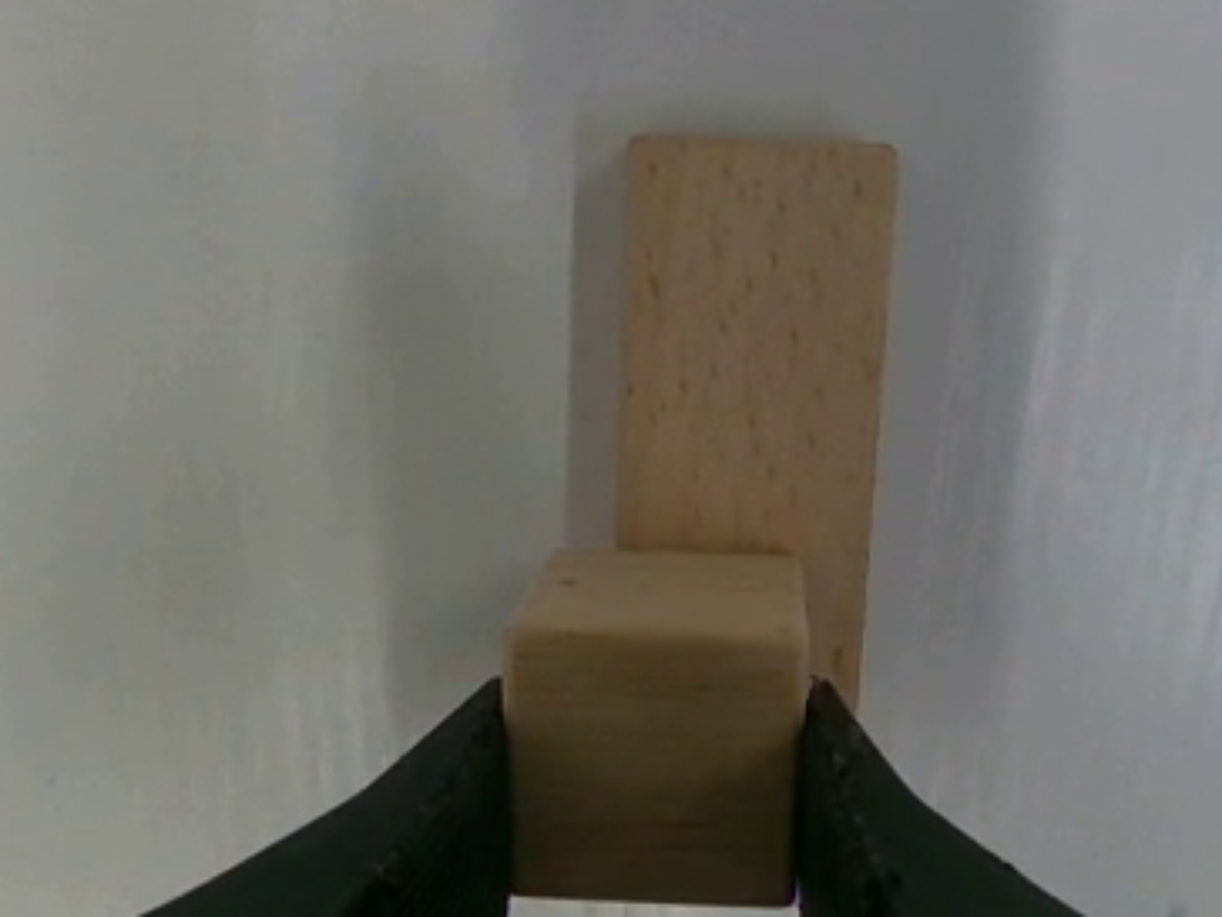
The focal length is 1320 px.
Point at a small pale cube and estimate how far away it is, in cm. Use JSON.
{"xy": [652, 663], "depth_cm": 12.8}
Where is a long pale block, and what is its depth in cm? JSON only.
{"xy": [757, 236], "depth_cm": 14.6}
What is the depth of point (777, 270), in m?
0.147
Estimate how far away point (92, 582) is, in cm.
17.0
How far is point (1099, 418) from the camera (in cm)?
16.5
